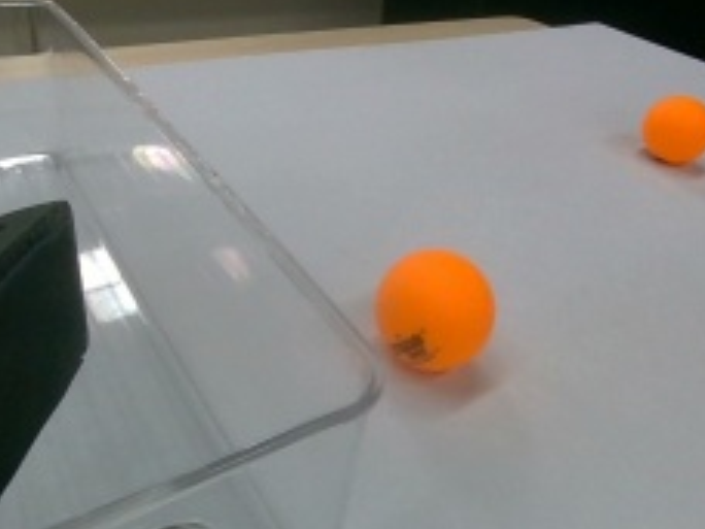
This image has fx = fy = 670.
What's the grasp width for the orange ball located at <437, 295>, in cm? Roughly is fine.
4 cm
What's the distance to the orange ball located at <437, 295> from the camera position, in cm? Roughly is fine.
21 cm
